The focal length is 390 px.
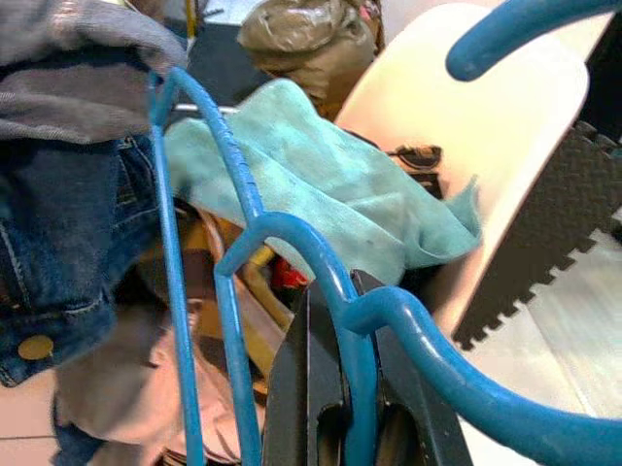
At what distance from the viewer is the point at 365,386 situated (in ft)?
0.219

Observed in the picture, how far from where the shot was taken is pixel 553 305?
3.397 ft

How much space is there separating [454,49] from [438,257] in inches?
10.41

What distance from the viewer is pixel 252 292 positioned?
0.296 m

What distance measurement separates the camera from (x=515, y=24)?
7.6cm

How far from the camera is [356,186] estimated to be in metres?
0.360

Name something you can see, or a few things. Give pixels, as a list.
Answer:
- blue plastic hanger (457,373)

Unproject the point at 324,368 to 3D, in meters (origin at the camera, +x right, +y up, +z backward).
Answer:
(0.002, -0.025, -0.069)

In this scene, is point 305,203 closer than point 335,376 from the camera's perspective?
No

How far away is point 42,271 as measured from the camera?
280mm

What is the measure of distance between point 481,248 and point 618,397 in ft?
2.849

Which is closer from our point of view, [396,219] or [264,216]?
[264,216]

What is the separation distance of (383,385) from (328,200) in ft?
0.888

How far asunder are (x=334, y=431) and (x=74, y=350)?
1.033 feet

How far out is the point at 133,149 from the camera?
32.5cm

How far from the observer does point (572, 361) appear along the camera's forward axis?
0.941m

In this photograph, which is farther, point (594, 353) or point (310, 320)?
point (594, 353)

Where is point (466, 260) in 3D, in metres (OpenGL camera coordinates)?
(0.138, -0.030, -0.347)
